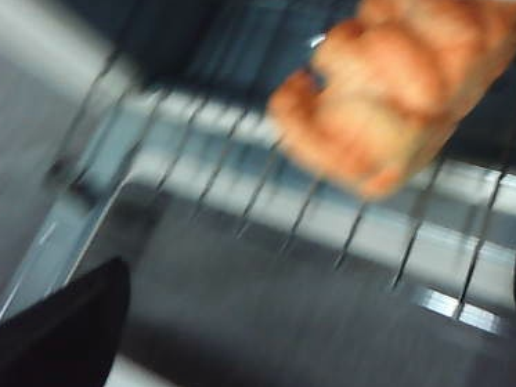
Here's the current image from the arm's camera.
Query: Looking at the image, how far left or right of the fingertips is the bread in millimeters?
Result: 29 right
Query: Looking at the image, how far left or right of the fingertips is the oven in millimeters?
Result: 5 left
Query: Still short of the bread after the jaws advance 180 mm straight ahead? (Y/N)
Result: N.
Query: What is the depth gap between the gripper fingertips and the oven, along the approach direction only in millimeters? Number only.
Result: 144
